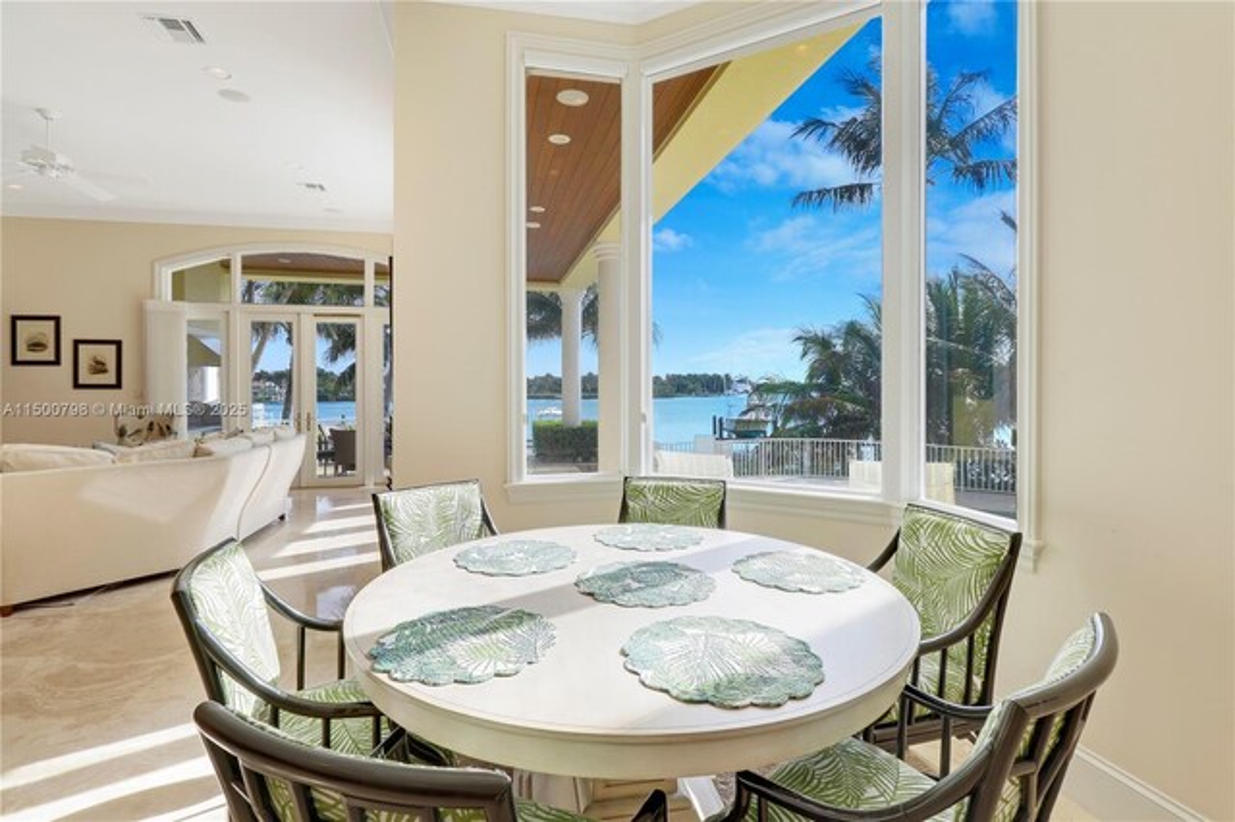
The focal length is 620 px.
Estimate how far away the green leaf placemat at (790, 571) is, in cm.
164.9
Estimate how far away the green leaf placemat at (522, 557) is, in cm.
179.6
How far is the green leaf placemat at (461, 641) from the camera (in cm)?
117.9
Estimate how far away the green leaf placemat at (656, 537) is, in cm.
205.5
